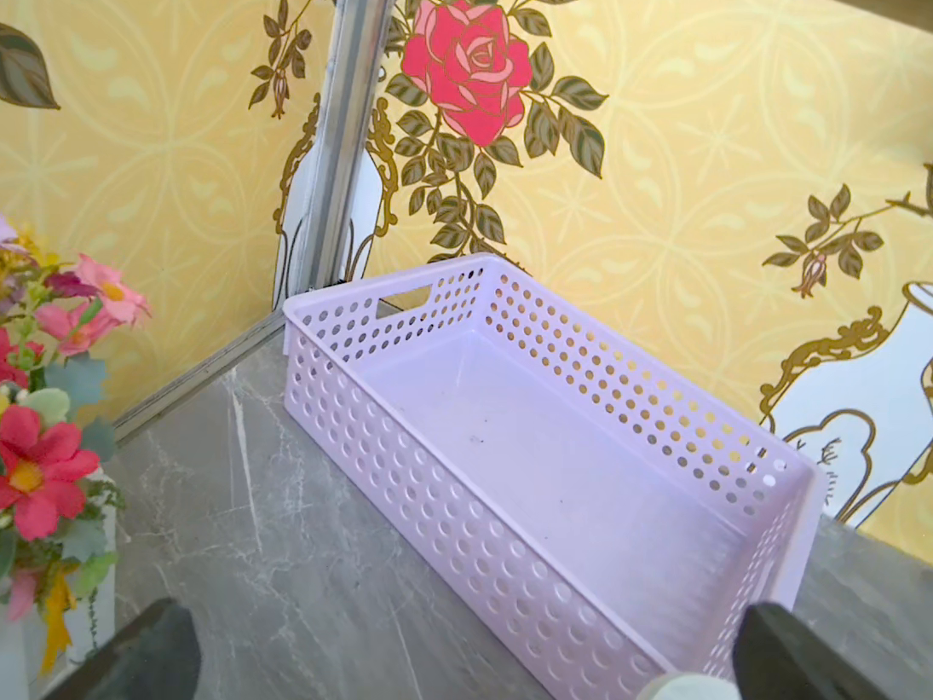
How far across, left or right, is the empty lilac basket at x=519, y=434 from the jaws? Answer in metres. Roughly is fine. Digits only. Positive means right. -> 0.05
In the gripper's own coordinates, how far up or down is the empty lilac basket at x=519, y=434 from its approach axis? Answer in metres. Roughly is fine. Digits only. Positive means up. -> -0.22
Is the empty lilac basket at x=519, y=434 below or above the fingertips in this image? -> above
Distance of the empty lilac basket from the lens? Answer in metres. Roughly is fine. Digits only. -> 0.49
